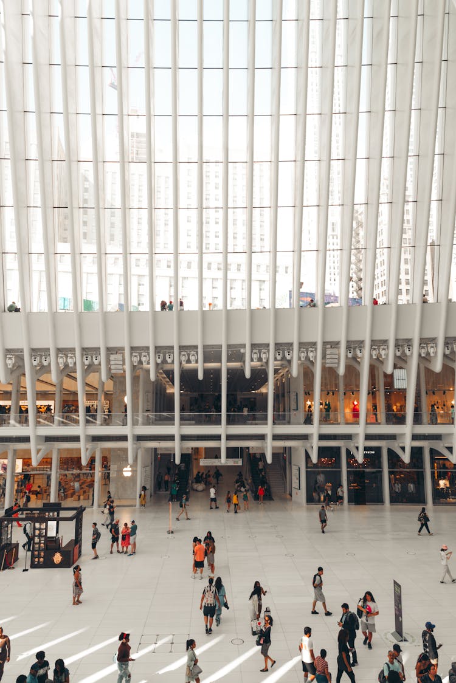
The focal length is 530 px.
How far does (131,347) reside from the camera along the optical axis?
71.8 feet

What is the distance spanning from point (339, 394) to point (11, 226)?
56.5ft

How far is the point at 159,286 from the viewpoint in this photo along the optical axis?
2342 cm

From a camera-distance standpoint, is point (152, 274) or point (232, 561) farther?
point (152, 274)

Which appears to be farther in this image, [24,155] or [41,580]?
[24,155]

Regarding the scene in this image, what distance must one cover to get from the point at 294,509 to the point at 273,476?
6.98 meters

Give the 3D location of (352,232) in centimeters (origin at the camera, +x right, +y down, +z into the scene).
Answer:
(495, -435, 2116)

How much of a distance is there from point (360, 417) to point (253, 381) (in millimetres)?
15287

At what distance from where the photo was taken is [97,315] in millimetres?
21688

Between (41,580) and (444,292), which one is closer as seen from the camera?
(41,580)

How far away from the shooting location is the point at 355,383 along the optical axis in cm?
2672

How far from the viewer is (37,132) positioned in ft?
64.0

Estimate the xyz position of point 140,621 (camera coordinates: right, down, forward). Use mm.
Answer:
(-1996, 6418, 12148)

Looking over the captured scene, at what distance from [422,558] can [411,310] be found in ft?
31.3

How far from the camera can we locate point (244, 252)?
76.2 ft

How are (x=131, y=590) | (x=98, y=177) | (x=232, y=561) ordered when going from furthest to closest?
(x=98, y=177), (x=232, y=561), (x=131, y=590)

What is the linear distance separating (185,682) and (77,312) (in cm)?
1486

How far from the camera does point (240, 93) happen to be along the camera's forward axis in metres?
22.9

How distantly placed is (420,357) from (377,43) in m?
13.4

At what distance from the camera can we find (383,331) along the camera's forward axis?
21688 millimetres

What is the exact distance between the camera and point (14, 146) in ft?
64.8

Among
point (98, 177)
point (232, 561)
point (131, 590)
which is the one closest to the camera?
point (131, 590)

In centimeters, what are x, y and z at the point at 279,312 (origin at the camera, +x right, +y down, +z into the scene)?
(214, -119, 2183)
